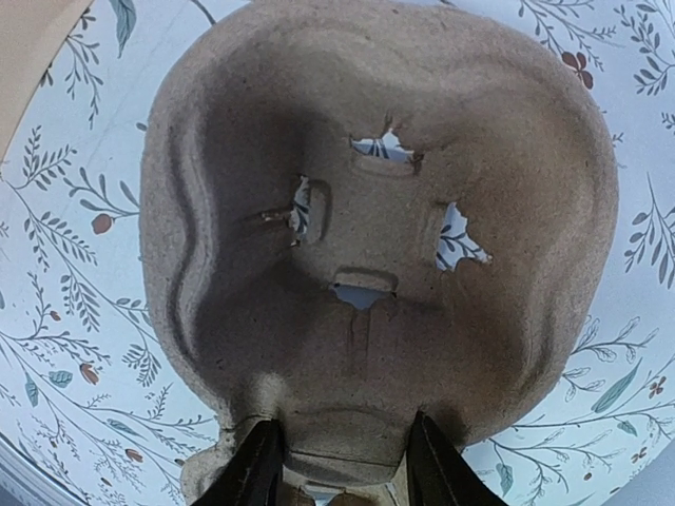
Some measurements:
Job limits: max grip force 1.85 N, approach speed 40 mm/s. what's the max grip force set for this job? 1.85 N
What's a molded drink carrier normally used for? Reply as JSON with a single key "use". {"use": "holding and carrying cups of drinks"}
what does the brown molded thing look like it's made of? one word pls Cardboard
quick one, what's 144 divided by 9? 144 divided by 9 is 16.
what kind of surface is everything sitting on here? It's a white surface printed with leaves, sprigs and small reddish-brown flowers.
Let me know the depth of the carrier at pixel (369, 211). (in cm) 10.5 centimetres
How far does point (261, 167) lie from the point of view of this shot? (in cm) 8.5 centimetres
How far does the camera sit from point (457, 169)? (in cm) 9.1 centimetres
